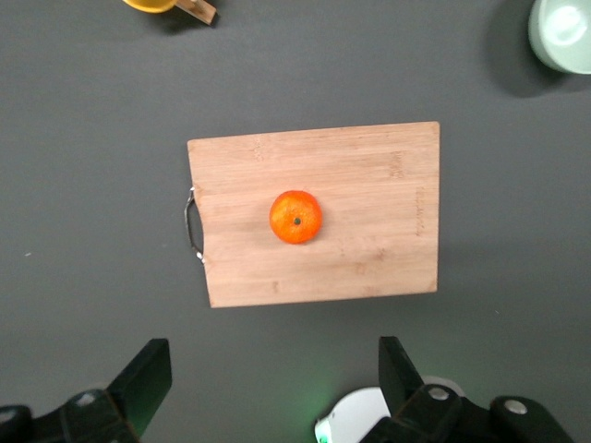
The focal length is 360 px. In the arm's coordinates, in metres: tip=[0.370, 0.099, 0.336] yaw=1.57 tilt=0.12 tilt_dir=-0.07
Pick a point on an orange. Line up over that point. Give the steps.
Orange: pixel (294, 214)
Going straight down, the gripper lands at: (291, 229)
Error right in the picture ≈ 0.003 m
Error up in the picture ≈ 0.019 m
Picture right, in the arm's axes = (cos(yaw), sin(yaw)) = (cos(1.57), sin(1.57)) = (0.001, 1.000)
Picture up, in the arm's axes = (-sin(yaw), cos(yaw)) = (-1.000, 0.001)
Move = error right · picture right + error up · picture up = 0.003 · (0.001, 1.000) + 0.019 · (-1.000, 0.001) = (-0.019, 0.003) m
Target = tip + move = (0.370, 0.099) + (-0.019, 0.003) = (0.351, 0.102) m
Distance to move = √((-0.019)² + 0.003²) = 0.019 m
Already lined up (within 0.02 m)? 0.019 < 0.02, so yes
